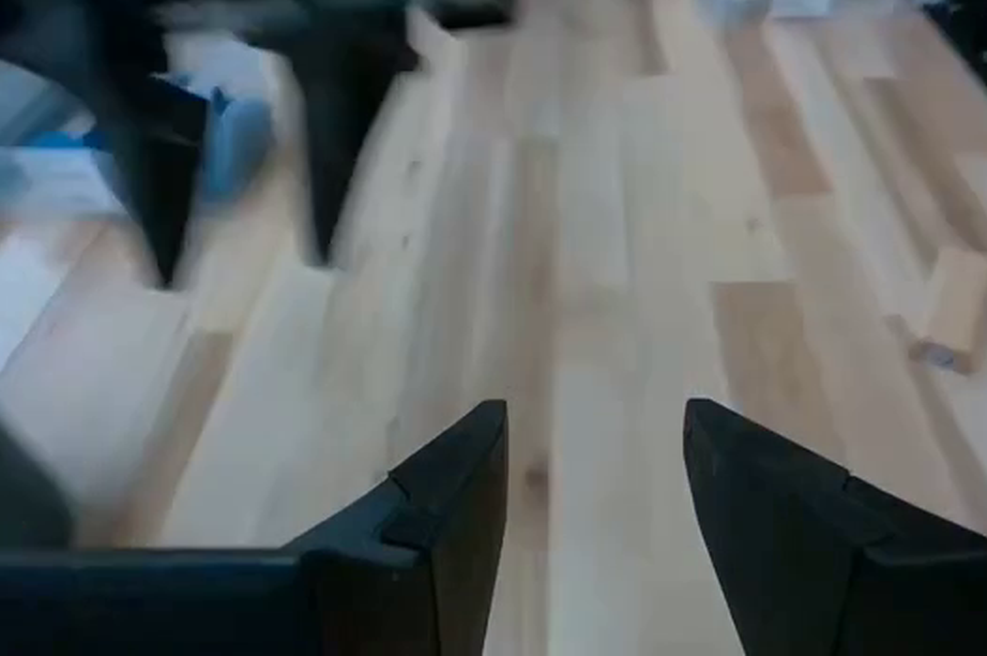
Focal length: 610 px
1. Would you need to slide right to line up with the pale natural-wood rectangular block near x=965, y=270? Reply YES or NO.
YES
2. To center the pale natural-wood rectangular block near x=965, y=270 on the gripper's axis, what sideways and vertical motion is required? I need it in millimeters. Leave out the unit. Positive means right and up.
[217, -27]
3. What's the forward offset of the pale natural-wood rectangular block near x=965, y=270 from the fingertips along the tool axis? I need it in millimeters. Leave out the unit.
216
